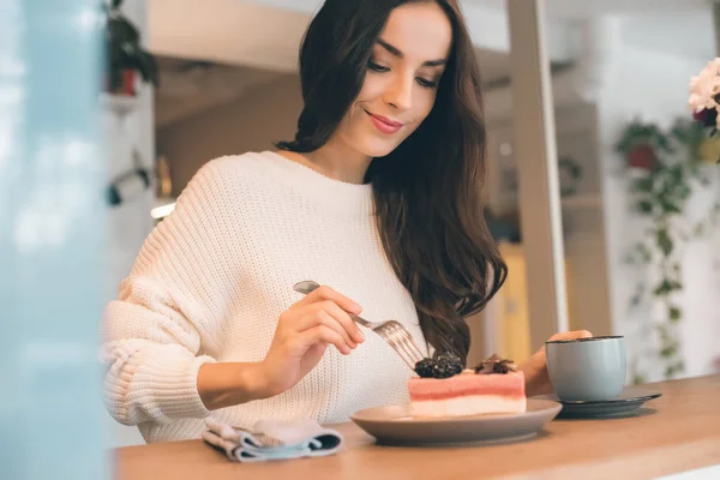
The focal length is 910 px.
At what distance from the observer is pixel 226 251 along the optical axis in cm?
152

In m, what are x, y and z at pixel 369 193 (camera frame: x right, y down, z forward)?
(0.02, -0.09, 1.77)

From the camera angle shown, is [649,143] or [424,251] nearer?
[424,251]

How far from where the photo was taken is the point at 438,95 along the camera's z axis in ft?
5.80

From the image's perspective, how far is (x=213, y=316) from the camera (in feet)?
4.88

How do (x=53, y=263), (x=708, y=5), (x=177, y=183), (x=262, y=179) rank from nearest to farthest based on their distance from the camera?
1. (x=53, y=263)
2. (x=262, y=179)
3. (x=708, y=5)
4. (x=177, y=183)

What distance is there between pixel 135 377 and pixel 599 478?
0.73 metres

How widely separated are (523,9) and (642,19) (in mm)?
852

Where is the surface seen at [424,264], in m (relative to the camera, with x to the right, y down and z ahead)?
(0.12, 0.05, 1.74)

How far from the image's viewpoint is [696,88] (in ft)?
5.72

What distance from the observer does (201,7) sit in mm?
3934

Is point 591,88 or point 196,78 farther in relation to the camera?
point 196,78

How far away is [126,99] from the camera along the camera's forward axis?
3326 mm

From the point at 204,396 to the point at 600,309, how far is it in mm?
3256

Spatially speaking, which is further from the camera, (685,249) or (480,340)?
(480,340)

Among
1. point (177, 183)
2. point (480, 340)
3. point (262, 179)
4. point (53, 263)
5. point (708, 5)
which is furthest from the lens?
point (177, 183)

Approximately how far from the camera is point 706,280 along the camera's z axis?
4.03 m

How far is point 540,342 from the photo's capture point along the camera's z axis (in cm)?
355

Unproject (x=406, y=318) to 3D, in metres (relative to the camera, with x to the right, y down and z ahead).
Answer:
(0.08, 0.14, 1.66)

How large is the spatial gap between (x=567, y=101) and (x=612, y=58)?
286 millimetres

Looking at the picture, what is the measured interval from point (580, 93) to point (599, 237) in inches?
26.9

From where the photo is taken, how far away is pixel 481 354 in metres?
5.61

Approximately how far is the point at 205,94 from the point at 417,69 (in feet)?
15.9
